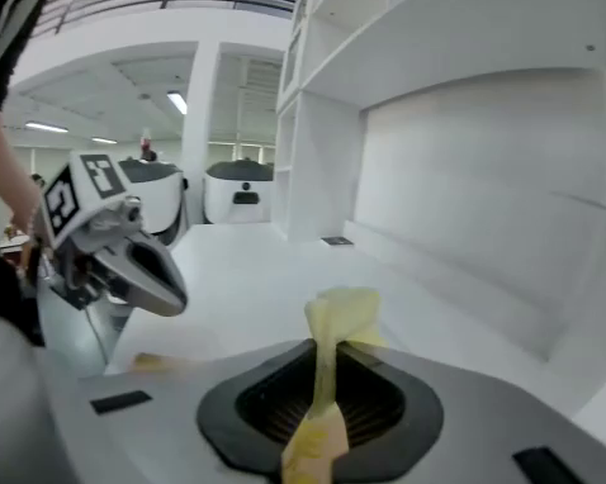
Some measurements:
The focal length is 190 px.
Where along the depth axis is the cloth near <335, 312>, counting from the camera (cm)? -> 10.2
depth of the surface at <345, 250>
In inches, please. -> 24.3
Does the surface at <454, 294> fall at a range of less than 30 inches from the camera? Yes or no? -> Yes.
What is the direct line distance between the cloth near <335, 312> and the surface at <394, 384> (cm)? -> 5.1
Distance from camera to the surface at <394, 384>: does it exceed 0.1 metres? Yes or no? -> No.
